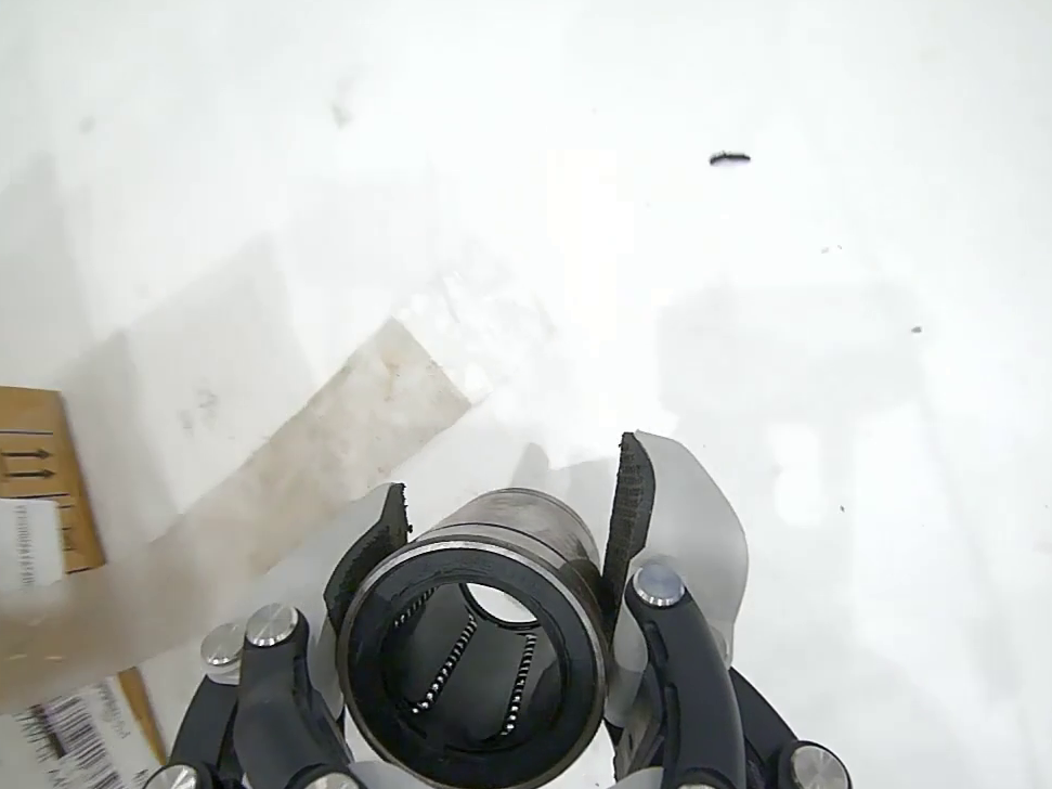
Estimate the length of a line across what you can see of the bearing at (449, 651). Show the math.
Real span ~ 4.9 cm
Edges: (337, 668), (604, 629)
Span in the image = sqrt((604 - 337)**2 + (668 - 629)**2) = 270 px
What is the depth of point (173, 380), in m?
0.232
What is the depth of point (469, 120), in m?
0.182
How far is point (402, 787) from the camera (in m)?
0.064
